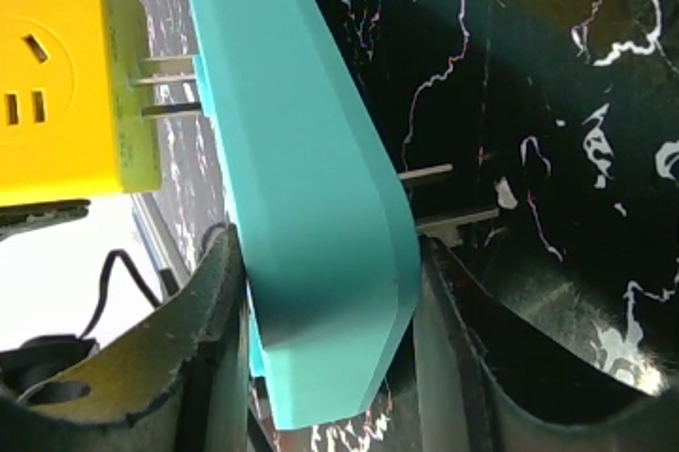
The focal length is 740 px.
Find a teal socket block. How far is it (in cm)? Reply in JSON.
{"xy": [317, 204], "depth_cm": 12.8}
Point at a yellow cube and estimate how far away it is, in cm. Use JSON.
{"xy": [4, 100], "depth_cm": 17.6}
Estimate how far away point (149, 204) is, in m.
0.689
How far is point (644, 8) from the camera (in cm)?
10.2
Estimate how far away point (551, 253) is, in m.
0.135
